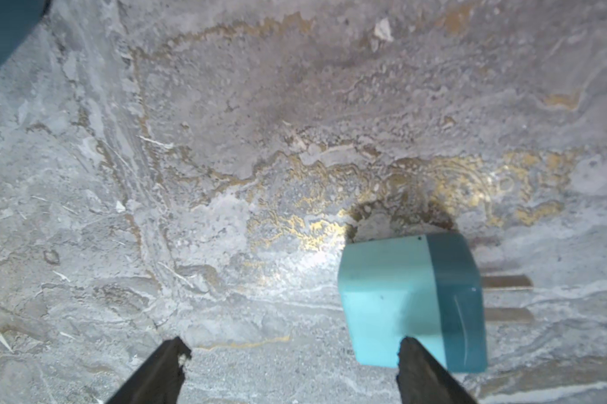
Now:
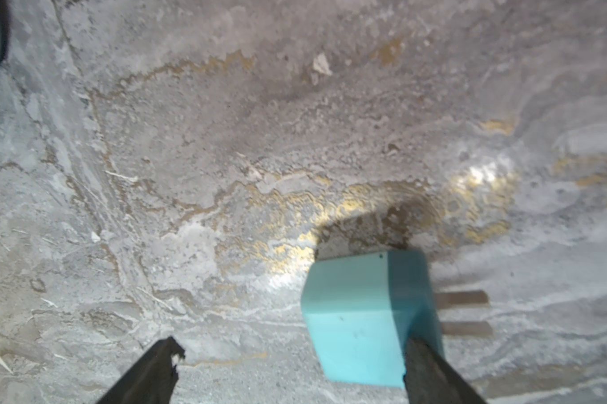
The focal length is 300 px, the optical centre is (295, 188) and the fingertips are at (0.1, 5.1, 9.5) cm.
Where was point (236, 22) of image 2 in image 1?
out of view
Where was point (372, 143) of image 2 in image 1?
[428, 115]
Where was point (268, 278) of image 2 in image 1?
[300, 256]
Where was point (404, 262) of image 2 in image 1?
[445, 245]
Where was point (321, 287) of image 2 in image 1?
[358, 267]
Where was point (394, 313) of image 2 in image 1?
[438, 294]
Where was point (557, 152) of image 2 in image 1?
out of view
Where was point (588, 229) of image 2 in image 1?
out of view
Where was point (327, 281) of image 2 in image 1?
[363, 261]
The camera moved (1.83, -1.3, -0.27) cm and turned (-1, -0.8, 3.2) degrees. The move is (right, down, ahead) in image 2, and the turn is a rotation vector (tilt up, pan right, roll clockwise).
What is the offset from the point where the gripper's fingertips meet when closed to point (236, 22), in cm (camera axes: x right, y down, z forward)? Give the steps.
Same point in image 1: out of view, so can't triangulate
Depth: about 9.9 cm
Right of the camera: about -2.0 cm
Down from the camera: about -5.1 cm
From the fingertips = (right, down, depth) - fingertips = (-2.0, -5.1, 9.9) - (0.1, 5.1, 9.5) = (-2.1, -10.2, 0.4) cm
Between the fingers? no
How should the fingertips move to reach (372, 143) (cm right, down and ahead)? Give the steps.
Same point in image 1: (428, 115)
Lens distortion: small
Corrected for the turn = (428, 115) rotated by (1, 0.8, -3.2) degrees = (429, 101)
Parallax in x = 429 - 372 = 57 px
Pixels from centre = 429 - 295 = 134 px
Depth = (focal length * move right - pixels from centre * move ahead) / parallax = (300 * 1.83 - 134 * (-0.27)) / 57 = (549 - (-36.18)) / 57 = 585.18 / 57 = 10.3 cm
Right of the camera = (x - centre x) * depth / focal length = (372 - 295) * 10.3 / 300 = 2.6 cm
Down from the camera = (y - centre y) * depth / focal length = (143 - 188) * 10.3 / 300 = -1.5 cm
From the fingertips = (right, down, depth) - fingertips = (2.6, -1.5, 10.3) - (0.1, 5.1, 9.5) = (2.5, -6.6, 0.8) cm
Between the fingers? no
